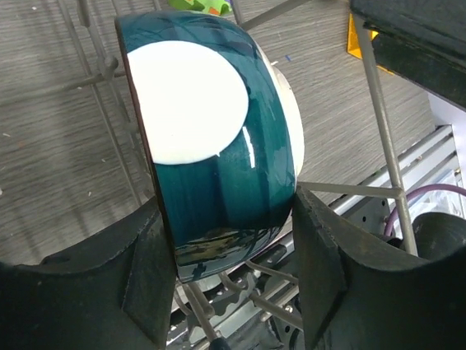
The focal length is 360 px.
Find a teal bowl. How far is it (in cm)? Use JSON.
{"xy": [213, 98], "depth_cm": 11.1}
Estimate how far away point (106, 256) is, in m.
0.08
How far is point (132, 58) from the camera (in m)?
0.11
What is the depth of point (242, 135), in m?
0.11
